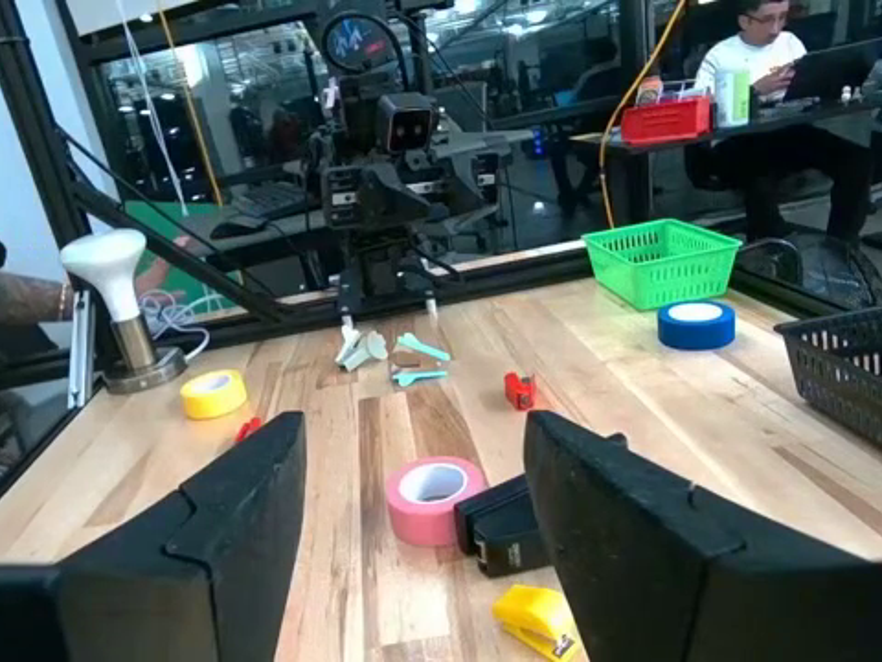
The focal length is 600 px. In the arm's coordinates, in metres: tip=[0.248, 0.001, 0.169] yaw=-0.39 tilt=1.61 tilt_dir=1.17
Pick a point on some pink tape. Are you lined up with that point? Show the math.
Pink tape: at (432, 484)
Spot straight below the gripper: below the image
Error right in the image ≈ -0.003 m
Error up in the image ≈ 0.225 m
Image right, in the arm's axes = (cos(yaw), sin(yaw)) = (cos(-0.39), sin(-0.39)) = (0.925, -0.380)
Image up, in the arm's axes = (-sin(yaw), cos(yaw)) = (0.380, 0.925)
Move = error right × image right + error up × image up = -0.003 × (0.925, -0.380) + 0.225 × (0.380, 0.925) = (0.083, 0.209) m
Goal = tip + move = (0.248, 0.001) + (0.083, 0.209) = (0.331, 0.210) m
Length of the move = √(0.083² + 0.209²) = 0.225 m
Lined up (within 0.02 m)? 0.225 ≥ 0.02, so no
